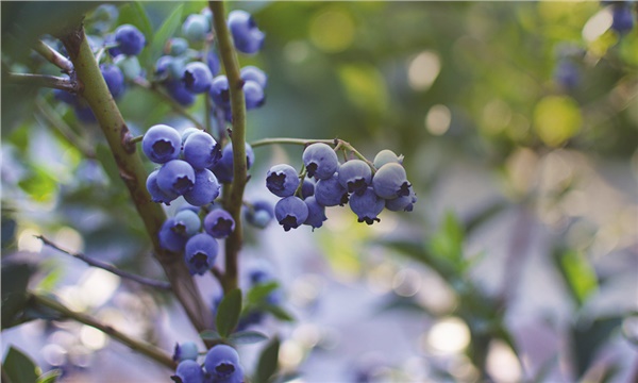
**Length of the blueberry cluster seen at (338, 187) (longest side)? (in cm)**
Around 5.5 cm.

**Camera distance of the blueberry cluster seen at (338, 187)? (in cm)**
Around 43.9 cm.

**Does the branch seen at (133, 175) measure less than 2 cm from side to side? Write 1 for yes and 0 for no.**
1

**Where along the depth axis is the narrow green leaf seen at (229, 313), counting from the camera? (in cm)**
Around 49.3 cm.

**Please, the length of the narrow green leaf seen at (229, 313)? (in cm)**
Around 2.2 cm.

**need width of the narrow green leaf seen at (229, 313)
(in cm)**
Around 1.0 cm.

